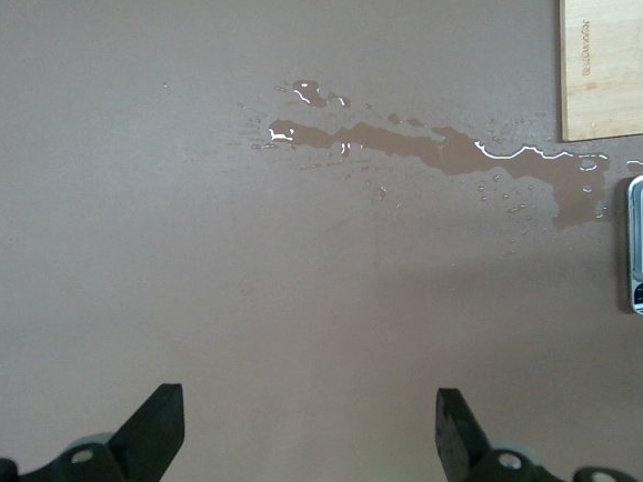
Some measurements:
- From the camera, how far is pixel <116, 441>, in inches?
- 4.6 inches.
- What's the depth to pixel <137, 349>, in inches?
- 26.4 inches.
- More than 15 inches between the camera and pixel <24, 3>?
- Yes.
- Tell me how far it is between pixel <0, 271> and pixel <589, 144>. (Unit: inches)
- 34.7 inches.
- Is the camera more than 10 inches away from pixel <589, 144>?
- Yes.
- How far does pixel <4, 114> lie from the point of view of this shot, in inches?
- 24.4 inches.
